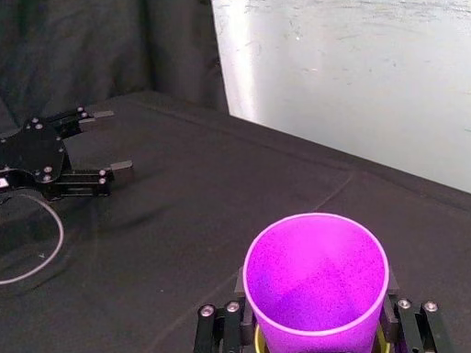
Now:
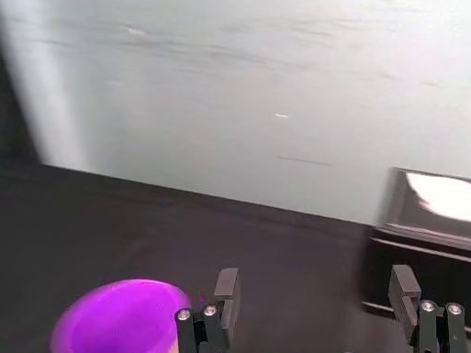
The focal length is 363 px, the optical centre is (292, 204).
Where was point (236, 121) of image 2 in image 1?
[420, 84]
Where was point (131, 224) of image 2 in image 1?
[305, 185]
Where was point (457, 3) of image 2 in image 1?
out of view
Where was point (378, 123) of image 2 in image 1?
out of view
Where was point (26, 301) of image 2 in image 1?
[210, 245]
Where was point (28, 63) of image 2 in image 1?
[224, 19]
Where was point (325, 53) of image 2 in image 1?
out of view
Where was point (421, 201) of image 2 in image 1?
out of view
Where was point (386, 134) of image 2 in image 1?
out of view
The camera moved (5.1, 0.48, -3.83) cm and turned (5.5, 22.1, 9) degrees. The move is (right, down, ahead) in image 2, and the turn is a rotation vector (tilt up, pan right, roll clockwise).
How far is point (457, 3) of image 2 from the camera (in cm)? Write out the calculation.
In image 1: out of view, so can't triangulate
Depth by eye ≈ 52.9 cm
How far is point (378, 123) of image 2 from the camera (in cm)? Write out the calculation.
In image 1: out of view, so can't triangulate
Depth by eye ≈ 65.3 cm
